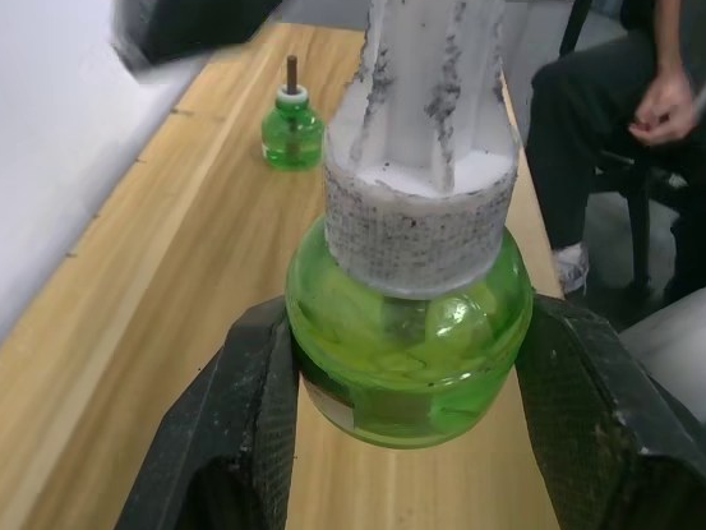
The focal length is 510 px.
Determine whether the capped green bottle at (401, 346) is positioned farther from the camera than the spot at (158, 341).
No.
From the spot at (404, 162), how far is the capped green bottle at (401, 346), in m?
Approximately 0.026 metres.
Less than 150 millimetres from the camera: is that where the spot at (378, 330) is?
Yes.
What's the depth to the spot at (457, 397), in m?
Approximately 0.077 metres.
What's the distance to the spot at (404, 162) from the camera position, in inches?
Approximately 2.3 inches.
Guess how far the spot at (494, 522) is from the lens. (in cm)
Approximately 19.5 centimetres.
